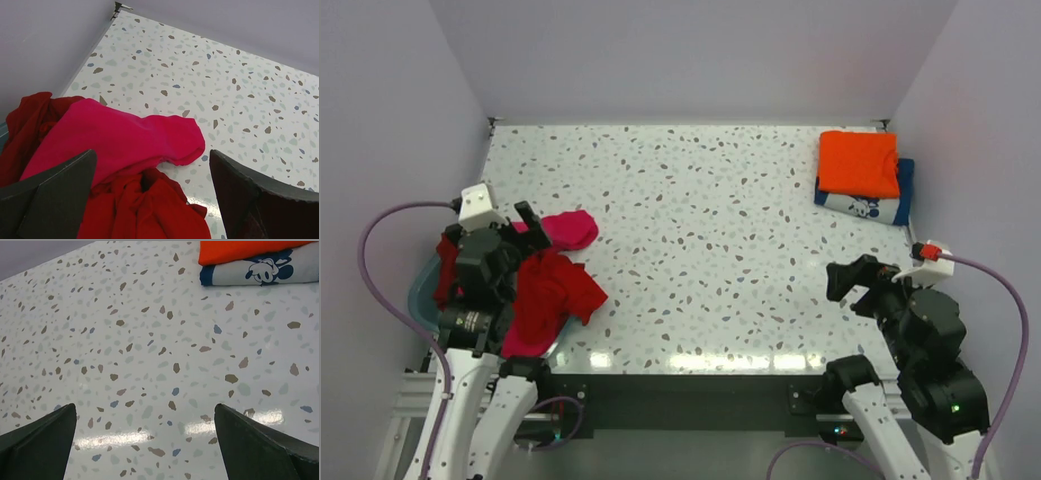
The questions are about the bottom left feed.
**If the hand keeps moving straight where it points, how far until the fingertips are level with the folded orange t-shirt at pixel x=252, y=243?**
363 millimetres

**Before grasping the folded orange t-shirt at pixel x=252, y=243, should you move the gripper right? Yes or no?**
yes

